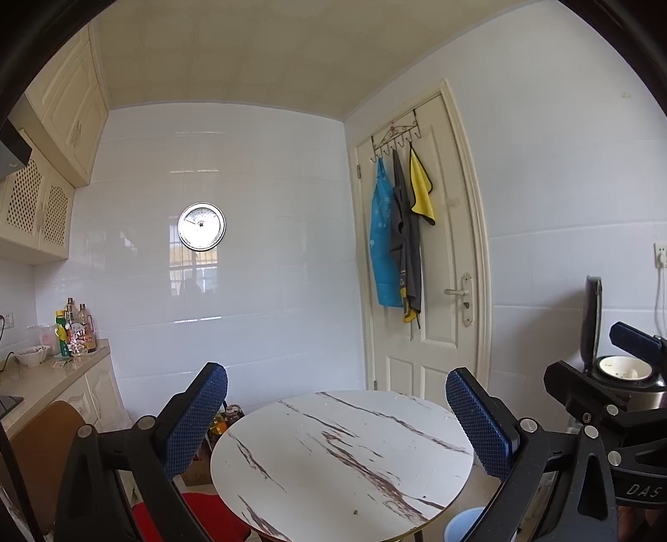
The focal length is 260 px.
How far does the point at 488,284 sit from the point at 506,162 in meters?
0.533

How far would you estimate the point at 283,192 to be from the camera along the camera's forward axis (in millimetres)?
1824

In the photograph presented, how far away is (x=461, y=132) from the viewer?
1056 millimetres

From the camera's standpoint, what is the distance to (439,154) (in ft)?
4.025

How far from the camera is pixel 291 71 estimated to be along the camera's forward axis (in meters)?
1.507

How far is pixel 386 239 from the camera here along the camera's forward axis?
1.563 meters

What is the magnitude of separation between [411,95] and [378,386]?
1.960 metres

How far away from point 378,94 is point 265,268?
1.490m

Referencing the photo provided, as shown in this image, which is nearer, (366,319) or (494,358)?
(494,358)

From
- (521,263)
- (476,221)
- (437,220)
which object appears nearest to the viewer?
(521,263)

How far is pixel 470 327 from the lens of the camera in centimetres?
111.0

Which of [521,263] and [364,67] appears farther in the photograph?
[364,67]

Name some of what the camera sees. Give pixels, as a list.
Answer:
- round table [343,453]
- counter [44,377]

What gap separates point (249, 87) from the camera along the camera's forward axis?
1.586 m

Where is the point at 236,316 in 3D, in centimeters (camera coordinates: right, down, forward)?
(-61.4, 28.2, 158.6)

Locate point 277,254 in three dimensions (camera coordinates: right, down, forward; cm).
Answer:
(-37.6, -11.2, 176.1)

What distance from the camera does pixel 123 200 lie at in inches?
49.58

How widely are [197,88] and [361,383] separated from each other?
2603 mm
